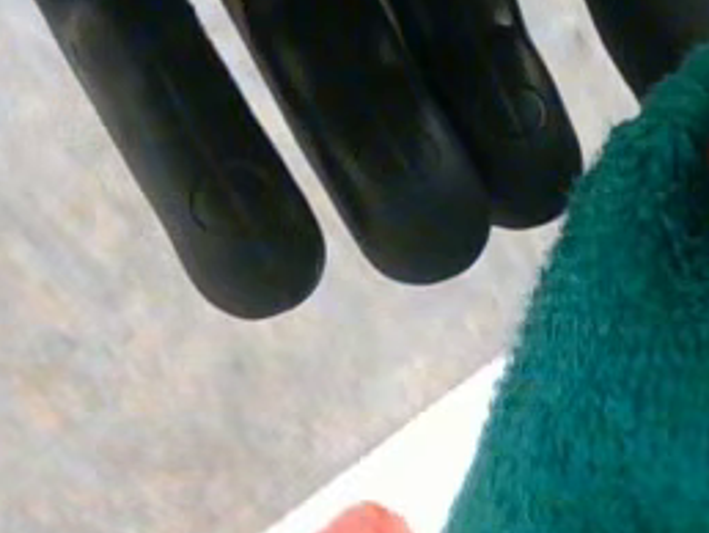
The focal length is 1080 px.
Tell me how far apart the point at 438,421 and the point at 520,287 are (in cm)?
11.0

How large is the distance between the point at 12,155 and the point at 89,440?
0.172 metres

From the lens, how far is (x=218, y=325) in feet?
2.237

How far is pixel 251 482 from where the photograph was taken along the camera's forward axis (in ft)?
2.293

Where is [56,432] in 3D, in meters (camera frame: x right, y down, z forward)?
(-0.172, 0.098, 0.668)

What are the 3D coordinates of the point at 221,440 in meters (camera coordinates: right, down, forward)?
(-0.080, 0.109, 0.691)

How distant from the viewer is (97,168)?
655 millimetres

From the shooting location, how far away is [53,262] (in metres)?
0.656

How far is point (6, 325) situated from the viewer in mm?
654

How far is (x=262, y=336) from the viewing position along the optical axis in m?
0.689

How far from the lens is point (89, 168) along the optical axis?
0.654m

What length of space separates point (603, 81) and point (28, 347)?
40.0 cm

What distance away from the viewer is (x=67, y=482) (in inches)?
26.48

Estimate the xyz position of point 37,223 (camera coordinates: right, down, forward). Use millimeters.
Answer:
(-177, -24, 651)

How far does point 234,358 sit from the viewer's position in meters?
0.687
